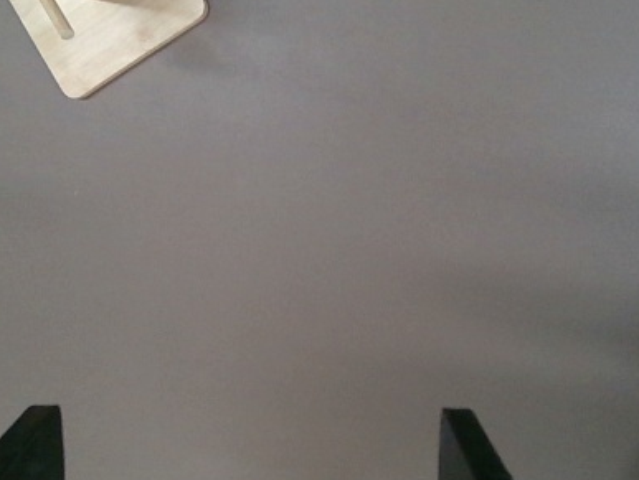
If I drew a straight line from the surface at 311,355 to the surface at 144,144, how long would it be? I need it in inches. Tell me briefly.
Answer: About 10.1 inches apart.
What's the range from the camera to the surface at 108,68? I need it in inches. Tell me briefly.
Answer: Roughly 22.7 inches.
Looking at this photo, what's the depth of the surface at 311,355? I need it in inches. Answer in a sentence.
Answer: It's 24.3 inches away.
what is distance of the surface at 549,47 to the camera
I need it in inches. Answer in a sentence.
Answer: It's 21.2 inches away.
Estimate the true distance between the surface at 549,47 and the surface at 302,315. I need it in inches. Tell me briefly.
Answer: Close to 12.7 inches.
What's the depth to the surface at 302,315? I need it in inches. Answer in a sentence.
Answer: The depth is 24.0 inches.
